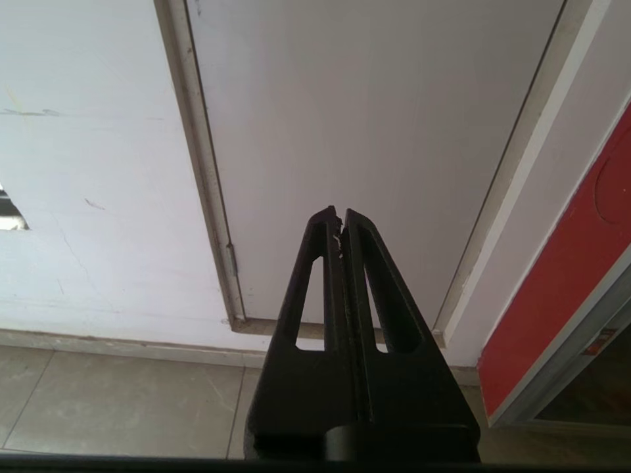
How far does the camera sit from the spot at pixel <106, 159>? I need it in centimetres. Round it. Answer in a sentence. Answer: Relative to the camera, the spot at pixel <106, 159> sits at a depth of 74 centimetres.
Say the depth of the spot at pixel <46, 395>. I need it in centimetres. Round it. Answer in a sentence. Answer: The spot at pixel <46, 395> has a depth from the camera of 117 centimetres.
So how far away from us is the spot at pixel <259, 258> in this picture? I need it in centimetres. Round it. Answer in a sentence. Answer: Seen from the camera, the spot at pixel <259, 258> lies at a depth of 95 centimetres.
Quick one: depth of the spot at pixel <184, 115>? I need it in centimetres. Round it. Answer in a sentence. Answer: The scene depth at the spot at pixel <184, 115> is 68 centimetres.
